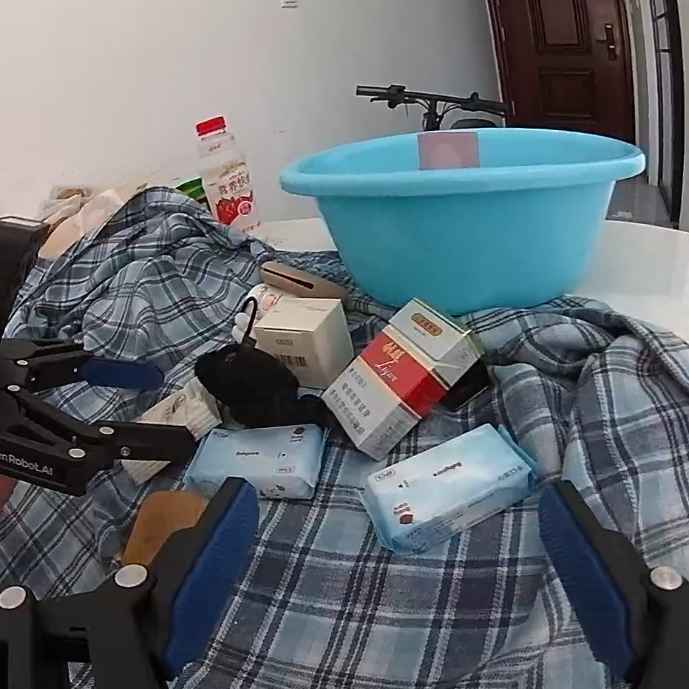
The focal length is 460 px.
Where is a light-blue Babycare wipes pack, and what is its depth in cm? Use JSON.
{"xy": [423, 500], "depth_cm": 20.4}
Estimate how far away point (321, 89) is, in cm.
136.4
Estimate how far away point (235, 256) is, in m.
0.506
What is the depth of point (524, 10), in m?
2.914
